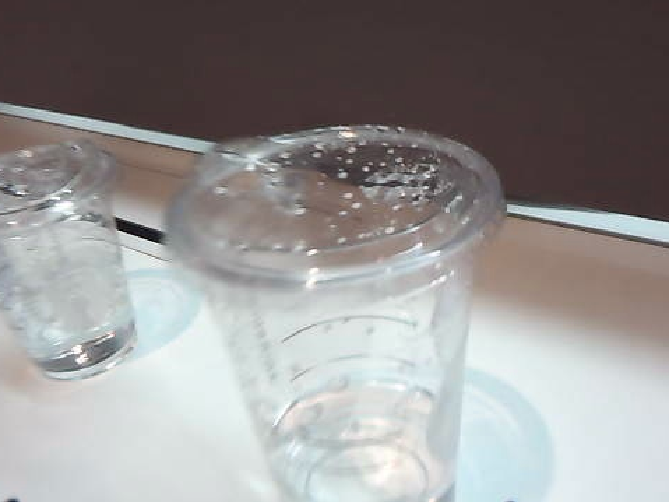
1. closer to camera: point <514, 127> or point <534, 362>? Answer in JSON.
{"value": "point <534, 362>"}
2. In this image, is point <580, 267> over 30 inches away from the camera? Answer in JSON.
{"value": false}
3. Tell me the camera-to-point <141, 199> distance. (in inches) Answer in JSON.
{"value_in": 21.8}
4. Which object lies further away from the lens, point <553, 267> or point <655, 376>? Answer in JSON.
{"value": "point <553, 267>"}
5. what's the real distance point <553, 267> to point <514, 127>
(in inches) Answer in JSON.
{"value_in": 3.7}
